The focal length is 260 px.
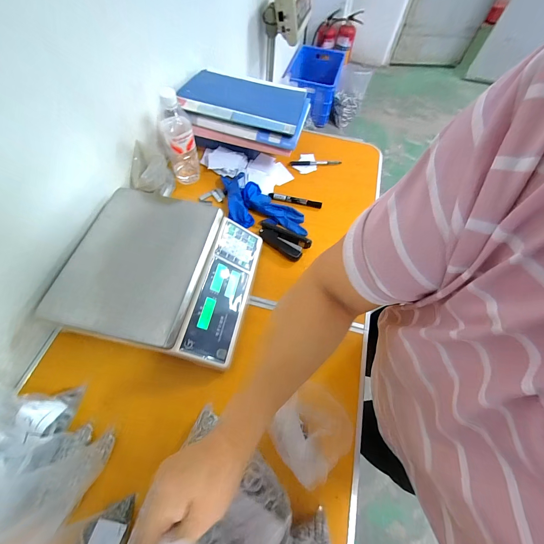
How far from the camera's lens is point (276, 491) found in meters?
0.316

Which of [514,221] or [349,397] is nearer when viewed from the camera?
[514,221]

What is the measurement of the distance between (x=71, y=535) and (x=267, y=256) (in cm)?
51.9

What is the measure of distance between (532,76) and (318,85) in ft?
5.415

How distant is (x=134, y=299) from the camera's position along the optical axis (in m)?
0.432

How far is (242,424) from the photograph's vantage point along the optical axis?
0.249 m

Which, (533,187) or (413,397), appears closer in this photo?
(533,187)

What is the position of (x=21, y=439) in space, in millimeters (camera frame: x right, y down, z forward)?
(-348, 233, 364)

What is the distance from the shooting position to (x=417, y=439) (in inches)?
9.22

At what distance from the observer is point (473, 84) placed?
1.626 m

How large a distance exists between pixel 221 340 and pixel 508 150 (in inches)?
17.36

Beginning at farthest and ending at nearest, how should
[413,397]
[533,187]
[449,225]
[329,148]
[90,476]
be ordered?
1. [329,148]
2. [90,476]
3. [413,397]
4. [449,225]
5. [533,187]

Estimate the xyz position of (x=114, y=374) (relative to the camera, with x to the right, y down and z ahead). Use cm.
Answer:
(-28.4, 18.5, 47.2)

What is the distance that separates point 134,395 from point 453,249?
20.31 inches

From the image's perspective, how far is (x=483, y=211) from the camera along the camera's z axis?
136 mm

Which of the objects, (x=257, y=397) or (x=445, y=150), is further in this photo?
(x=257, y=397)

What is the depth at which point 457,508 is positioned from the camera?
0.202 meters

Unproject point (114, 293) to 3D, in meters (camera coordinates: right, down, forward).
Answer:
(-0.259, 0.036, 0.431)

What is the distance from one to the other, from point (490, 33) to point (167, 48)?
1794 millimetres

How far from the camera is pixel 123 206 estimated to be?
0.502m

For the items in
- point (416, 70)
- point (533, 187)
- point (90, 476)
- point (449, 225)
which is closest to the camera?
point (533, 187)

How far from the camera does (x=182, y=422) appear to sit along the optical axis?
44.9cm

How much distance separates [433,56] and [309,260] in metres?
1.799
